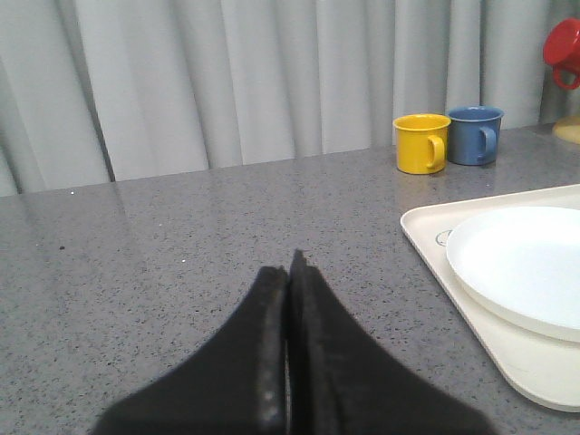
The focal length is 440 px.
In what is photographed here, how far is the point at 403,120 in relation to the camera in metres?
0.658

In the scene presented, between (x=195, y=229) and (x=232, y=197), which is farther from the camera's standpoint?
(x=232, y=197)

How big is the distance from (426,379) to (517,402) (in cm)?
5.5

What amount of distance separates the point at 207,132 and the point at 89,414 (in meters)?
0.496

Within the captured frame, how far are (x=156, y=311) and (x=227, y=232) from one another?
0.147 metres

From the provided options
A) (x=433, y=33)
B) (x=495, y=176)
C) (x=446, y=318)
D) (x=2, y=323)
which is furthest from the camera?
(x=433, y=33)

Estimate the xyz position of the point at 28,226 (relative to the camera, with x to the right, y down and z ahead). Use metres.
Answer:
(-0.355, 0.039, 0.607)

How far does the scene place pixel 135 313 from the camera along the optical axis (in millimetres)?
407

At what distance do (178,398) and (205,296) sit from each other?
14.45 inches

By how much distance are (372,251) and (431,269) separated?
0.070 m

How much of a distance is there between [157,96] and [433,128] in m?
0.408

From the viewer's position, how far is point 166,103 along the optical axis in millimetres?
687

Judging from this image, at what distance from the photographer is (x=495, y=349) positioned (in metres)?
0.311

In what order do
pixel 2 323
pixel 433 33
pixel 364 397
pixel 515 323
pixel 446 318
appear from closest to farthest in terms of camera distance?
pixel 364 397, pixel 515 323, pixel 446 318, pixel 2 323, pixel 433 33

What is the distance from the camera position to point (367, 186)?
2.015ft

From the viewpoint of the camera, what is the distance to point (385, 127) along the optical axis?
0.762 metres

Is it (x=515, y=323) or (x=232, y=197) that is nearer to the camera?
(x=515, y=323)

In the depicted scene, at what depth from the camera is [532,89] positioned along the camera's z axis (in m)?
0.746

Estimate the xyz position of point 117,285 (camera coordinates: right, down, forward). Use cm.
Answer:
(-17.5, 8.9, 45.2)

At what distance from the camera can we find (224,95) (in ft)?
2.334

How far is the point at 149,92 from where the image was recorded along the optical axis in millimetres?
676

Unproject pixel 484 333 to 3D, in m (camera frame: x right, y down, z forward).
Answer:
(0.142, 0.099, 0.327)

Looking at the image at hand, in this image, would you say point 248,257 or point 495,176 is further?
point 495,176
